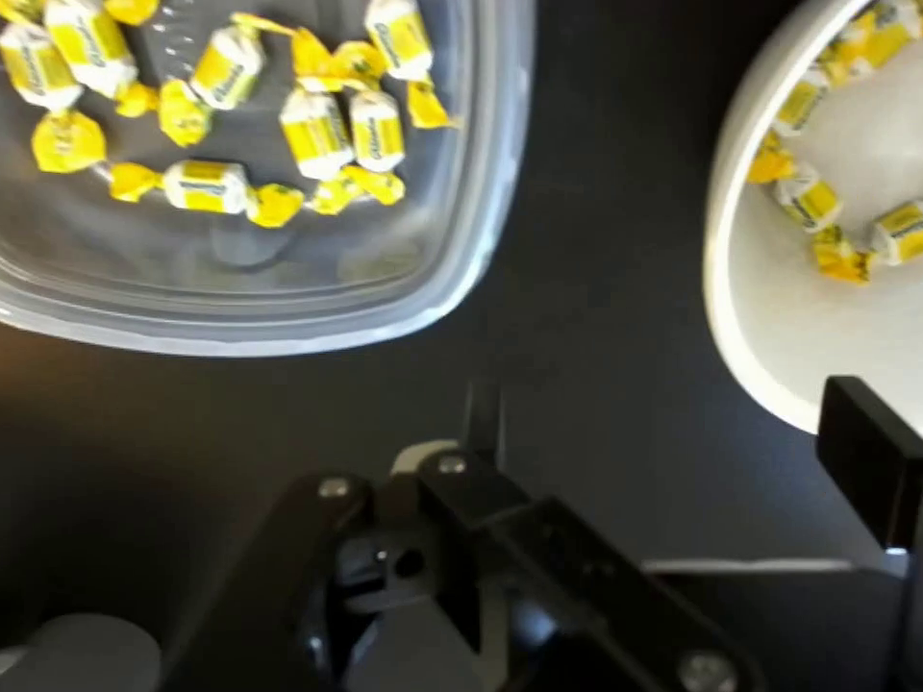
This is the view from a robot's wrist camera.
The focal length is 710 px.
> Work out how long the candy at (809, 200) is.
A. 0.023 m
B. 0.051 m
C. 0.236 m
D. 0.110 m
A.
